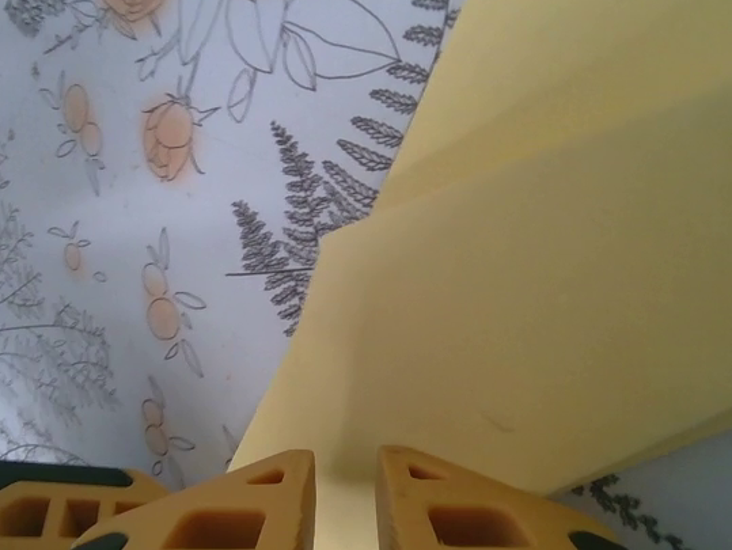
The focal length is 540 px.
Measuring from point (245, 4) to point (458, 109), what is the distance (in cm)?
5.0

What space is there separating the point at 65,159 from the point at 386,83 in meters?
0.104

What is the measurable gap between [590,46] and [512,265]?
0.031m

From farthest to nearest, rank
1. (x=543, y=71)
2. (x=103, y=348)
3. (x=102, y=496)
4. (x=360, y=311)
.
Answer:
(x=103, y=348) → (x=102, y=496) → (x=360, y=311) → (x=543, y=71)

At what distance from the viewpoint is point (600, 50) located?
0.070m

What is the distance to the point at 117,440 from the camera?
0.514 feet

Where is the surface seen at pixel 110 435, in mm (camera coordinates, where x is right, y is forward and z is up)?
(-78, 159, -49)

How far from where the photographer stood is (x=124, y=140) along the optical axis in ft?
0.424

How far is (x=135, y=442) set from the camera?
0.497 ft

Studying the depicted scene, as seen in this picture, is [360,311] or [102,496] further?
[102,496]

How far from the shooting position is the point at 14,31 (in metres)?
0.149

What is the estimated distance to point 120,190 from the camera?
13.4 centimetres

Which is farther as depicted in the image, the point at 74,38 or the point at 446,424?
the point at 74,38

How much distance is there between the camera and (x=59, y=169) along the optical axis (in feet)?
0.487

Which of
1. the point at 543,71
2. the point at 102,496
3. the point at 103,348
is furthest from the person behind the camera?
the point at 103,348

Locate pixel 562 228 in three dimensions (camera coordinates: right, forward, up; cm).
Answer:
(2.7, 7.5, 0.6)

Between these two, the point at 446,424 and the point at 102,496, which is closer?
the point at 446,424

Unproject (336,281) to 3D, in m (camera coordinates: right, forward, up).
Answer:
(-0.006, 0.099, -0.001)

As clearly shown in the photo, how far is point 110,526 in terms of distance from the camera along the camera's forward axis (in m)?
0.065

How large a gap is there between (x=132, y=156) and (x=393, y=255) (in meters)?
0.077

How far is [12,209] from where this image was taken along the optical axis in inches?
6.63
